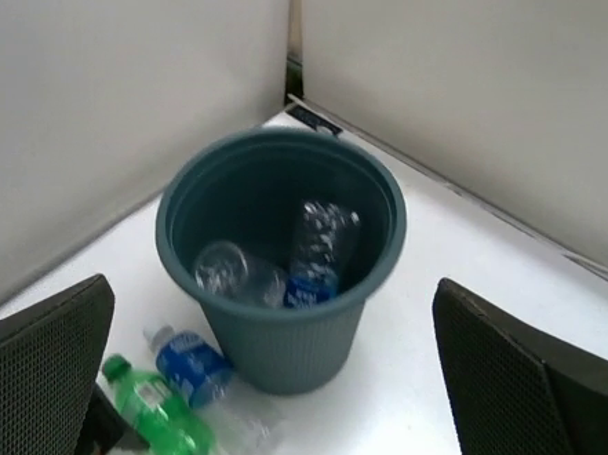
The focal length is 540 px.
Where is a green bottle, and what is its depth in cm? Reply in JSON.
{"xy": [159, 414], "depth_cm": 57.5}
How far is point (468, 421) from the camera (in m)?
0.120
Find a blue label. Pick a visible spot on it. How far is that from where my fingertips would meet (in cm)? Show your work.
Where the fingertips would meet: pixel (269, 289), depth ≈ 14.9 cm
Blue label: pixel (189, 364), depth ≈ 60.4 cm
Ahead = object depth - fingertip depth = 60.4 - 14.9 = 45.5 cm
Right of the fingertips ≈ -10.9 cm
Down from the fingertips ≈ 13.5 cm
Total distance = √(ahead² + right² + down²) = √(45.5² + (-10.9)² + 13.5²) = 48.7 cm
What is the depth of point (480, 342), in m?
0.111
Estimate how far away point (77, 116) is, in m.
0.698
